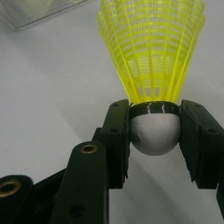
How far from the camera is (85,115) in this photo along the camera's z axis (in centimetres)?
17.5

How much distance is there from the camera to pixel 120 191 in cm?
13.0

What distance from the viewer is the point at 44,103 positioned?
19.1 centimetres

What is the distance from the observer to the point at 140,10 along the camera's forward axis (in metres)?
0.08

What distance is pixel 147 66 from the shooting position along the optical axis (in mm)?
87

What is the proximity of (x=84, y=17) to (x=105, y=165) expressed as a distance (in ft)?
0.87

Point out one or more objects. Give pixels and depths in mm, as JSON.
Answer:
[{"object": "shuttlecock", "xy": [153, 56], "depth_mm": 86}]

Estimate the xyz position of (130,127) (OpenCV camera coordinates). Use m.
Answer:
(0.009, 0.007, 0.089)

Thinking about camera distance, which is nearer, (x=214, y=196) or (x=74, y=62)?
(x=214, y=196)

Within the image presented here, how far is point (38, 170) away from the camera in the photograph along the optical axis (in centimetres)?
15.0

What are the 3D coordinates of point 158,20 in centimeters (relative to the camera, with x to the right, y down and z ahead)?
(1.9, -3.9, 8.3)

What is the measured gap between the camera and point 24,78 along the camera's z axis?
21.8 centimetres

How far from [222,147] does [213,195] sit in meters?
0.07

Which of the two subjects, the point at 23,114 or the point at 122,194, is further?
the point at 23,114

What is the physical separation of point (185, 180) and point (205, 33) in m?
0.18

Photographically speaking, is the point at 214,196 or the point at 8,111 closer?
the point at 214,196

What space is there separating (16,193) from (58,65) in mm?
182

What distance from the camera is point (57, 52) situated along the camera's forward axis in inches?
9.34
